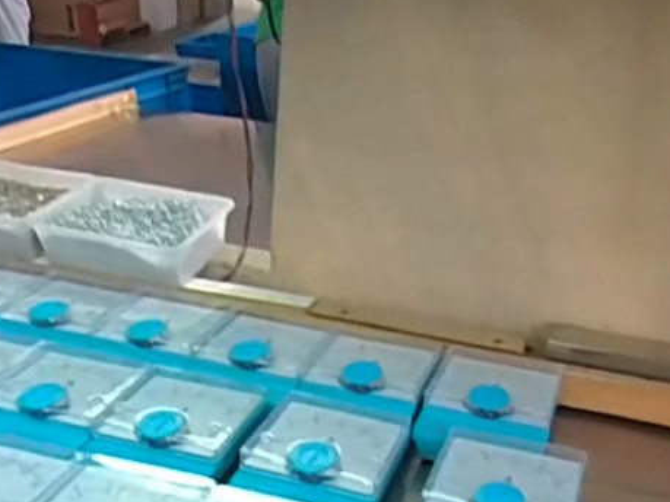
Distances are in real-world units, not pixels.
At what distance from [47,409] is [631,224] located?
0.479 metres

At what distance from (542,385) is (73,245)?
46.7 cm

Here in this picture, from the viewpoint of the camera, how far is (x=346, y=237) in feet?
2.490

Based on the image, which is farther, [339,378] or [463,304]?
[463,304]

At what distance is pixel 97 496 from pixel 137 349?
184mm

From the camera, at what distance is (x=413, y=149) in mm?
723

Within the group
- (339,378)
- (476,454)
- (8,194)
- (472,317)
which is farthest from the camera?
(8,194)

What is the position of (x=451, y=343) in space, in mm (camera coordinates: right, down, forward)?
(102, 80, 691)

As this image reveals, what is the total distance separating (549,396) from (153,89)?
4.585ft

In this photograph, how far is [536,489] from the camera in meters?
0.520

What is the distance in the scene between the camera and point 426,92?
2.354ft

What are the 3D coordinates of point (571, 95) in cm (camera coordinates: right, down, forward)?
(19.6, -12.8, 66.2)

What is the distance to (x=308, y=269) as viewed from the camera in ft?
2.561

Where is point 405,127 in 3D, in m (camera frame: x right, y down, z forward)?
(0.064, -0.109, 0.724)

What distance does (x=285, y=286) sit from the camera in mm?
796

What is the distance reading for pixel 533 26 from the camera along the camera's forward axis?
2.216ft

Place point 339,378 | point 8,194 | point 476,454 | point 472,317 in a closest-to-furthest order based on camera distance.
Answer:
point 476,454
point 339,378
point 472,317
point 8,194

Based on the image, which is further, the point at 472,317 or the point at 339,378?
the point at 472,317

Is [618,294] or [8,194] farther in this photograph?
[8,194]

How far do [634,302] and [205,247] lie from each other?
0.421 meters

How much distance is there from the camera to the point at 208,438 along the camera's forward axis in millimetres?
580

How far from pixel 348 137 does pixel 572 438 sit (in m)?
0.328

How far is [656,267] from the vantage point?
26.05 inches
